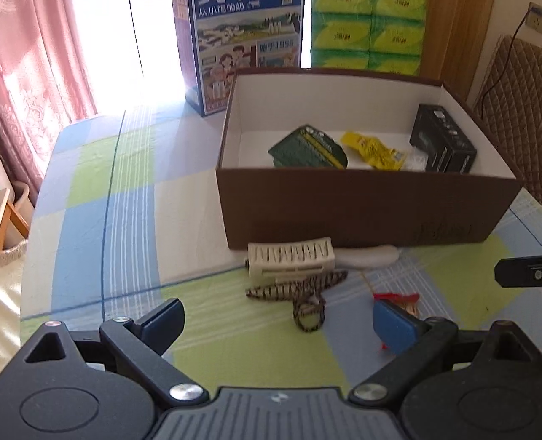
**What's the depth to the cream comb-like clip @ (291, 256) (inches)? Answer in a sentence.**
The cream comb-like clip @ (291, 256) lies at roughly 12.3 in from the camera.

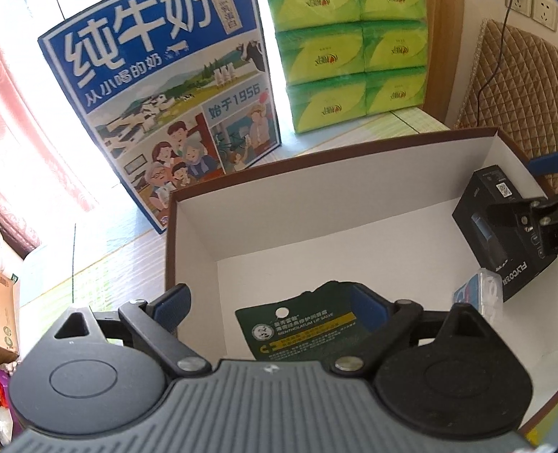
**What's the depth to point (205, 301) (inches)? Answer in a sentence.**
Point (205, 301) lies at roughly 8.6 in from the camera.

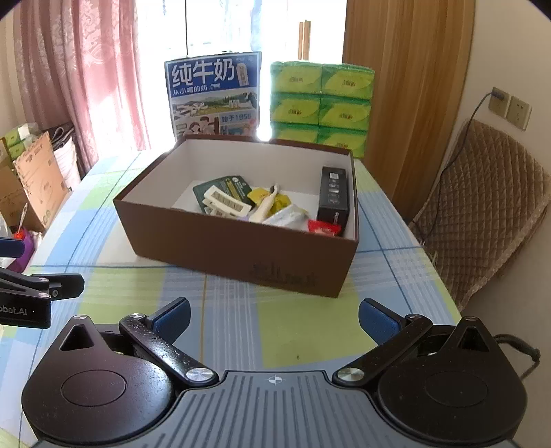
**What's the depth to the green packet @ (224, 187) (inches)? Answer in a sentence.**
The green packet @ (224, 187) lies at roughly 19.5 in from the camera.

